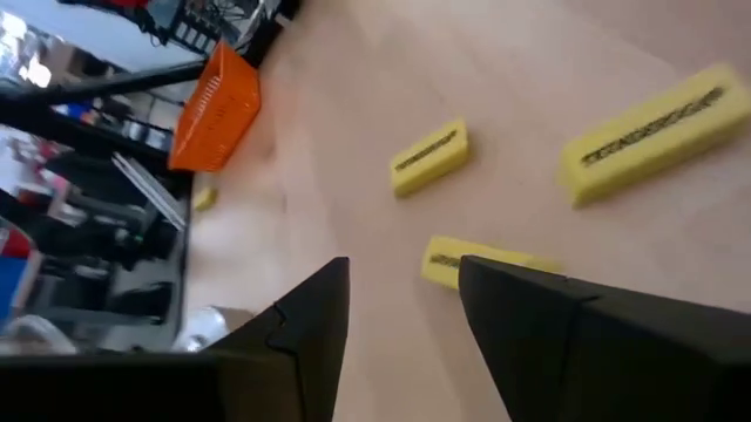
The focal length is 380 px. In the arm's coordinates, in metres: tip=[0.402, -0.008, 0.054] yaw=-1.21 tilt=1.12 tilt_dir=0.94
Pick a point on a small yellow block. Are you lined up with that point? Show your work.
Small yellow block: pixel (692, 117)
Going straight down, the gripper lands at: (527, 309)
Error right in the image ≈ 0.069 m
Error up in the image ≈ 0.045 m
Image right, in the arm's axes = (cos(yaw), sin(yaw)) = (cos(-1.21), sin(-1.21)) = (0.353, -0.936)
Image up, in the arm's axes = (-sin(yaw), cos(yaw)) = (0.936, 0.353)
Move = error right × image right + error up × image up = 0.069 × (0.353, -0.936) + 0.045 × (0.936, 0.353) = (0.066, -0.049) m
Target = tip + move = (0.402, -0.008) + (0.066, -0.049) = (0.468, -0.057) m
Length of the move = √(0.066² + (-0.049)²) = 0.082 m
Lined up (within 0.02 m)? 0.082 ≥ 0.02, so no
